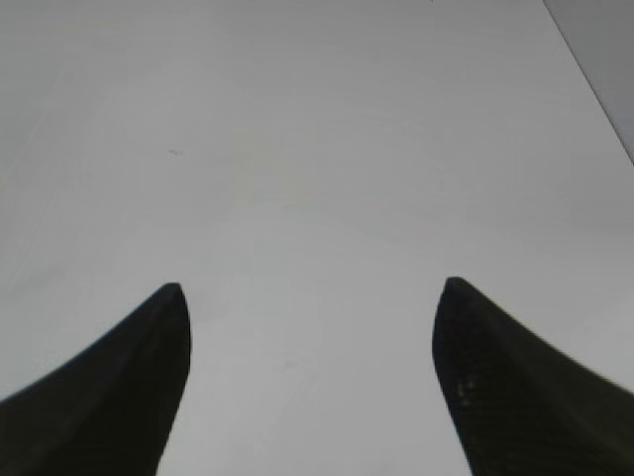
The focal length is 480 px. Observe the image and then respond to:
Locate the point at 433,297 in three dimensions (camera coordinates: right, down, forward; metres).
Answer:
(0.082, 0.056, 0.349)

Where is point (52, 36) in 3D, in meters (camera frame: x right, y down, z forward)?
(-0.299, -0.206, 0.550)

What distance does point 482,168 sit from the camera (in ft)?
1.383

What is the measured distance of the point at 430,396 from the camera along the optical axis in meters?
0.308

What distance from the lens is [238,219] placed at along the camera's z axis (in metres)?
0.393

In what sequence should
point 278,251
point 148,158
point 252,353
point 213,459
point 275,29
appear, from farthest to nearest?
point 275,29 → point 148,158 → point 278,251 → point 252,353 → point 213,459

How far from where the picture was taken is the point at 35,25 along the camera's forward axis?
1.853 feet

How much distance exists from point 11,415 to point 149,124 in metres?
0.428

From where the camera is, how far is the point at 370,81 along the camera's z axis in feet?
1.625

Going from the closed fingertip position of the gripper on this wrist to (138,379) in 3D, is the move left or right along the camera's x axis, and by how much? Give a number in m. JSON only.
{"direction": "left", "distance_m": 0.031}

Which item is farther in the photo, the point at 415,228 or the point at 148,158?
the point at 148,158

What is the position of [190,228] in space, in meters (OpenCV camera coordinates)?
(-0.103, 0.007, 0.389)

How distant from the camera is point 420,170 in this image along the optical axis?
42.2cm

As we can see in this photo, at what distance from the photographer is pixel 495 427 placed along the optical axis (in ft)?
0.293

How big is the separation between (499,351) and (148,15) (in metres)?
0.598

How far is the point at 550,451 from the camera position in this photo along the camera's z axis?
70mm

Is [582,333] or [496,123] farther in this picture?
[496,123]

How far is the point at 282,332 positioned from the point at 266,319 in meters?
0.015

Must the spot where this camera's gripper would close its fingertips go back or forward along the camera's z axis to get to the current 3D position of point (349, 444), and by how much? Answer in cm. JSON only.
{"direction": "forward", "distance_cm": 17.2}

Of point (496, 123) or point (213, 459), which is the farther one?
point (496, 123)

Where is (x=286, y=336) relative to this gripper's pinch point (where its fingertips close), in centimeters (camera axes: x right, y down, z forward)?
(-2.1, 5.5, 21.2)

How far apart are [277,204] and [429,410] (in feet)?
0.633

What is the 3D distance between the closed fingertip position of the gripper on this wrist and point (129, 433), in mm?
50

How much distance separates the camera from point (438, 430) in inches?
11.67

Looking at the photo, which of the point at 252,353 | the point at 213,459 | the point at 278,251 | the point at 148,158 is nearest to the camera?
the point at 213,459

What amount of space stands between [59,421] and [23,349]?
0.320 meters

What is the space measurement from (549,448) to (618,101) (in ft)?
1.565
